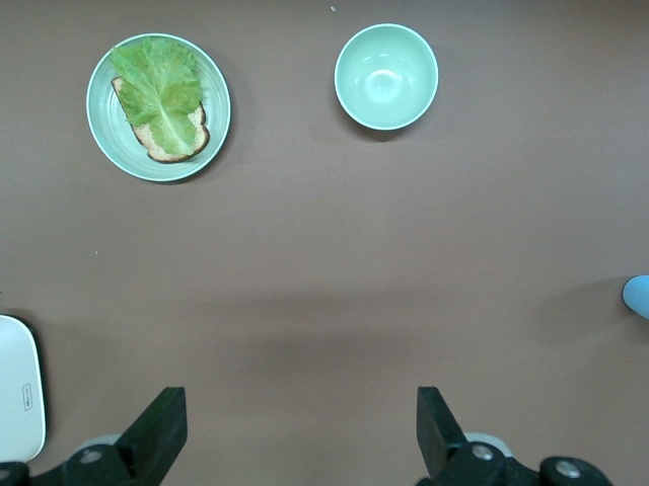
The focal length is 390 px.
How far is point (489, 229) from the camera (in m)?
0.585
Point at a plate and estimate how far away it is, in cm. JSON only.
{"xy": [112, 131], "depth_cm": 55.6}
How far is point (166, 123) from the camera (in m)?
0.529
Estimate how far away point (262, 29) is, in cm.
55.4
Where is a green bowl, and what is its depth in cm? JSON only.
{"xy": [386, 76], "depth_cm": 54.9}
